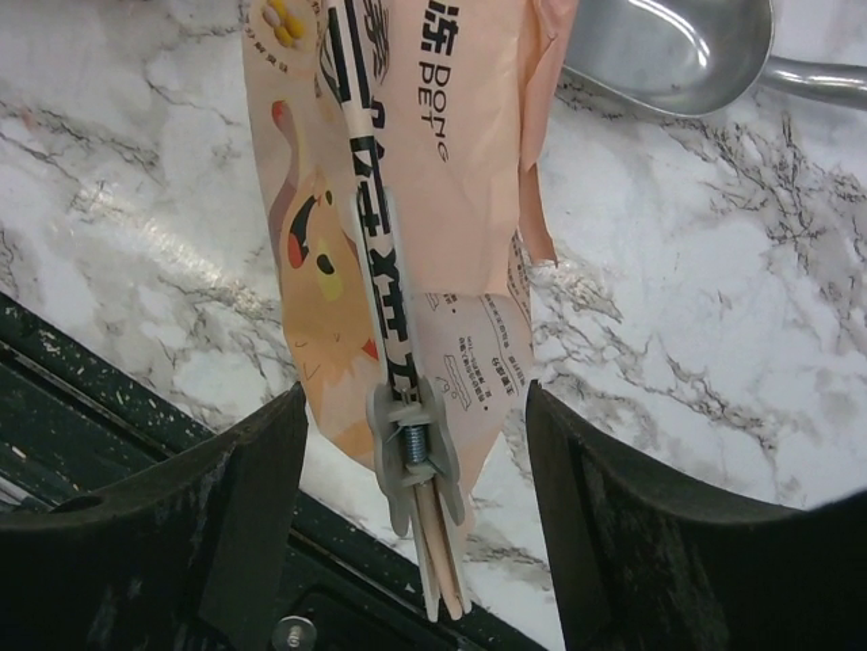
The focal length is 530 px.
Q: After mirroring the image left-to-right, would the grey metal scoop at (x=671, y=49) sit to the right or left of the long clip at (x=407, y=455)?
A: left
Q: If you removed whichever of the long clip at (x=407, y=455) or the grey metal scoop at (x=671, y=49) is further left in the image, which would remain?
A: the grey metal scoop
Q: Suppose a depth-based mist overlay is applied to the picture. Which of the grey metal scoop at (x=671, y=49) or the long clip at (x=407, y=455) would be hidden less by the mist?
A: the long clip
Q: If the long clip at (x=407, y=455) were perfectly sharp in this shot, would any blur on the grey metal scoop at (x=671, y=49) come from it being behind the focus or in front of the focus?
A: behind the focus
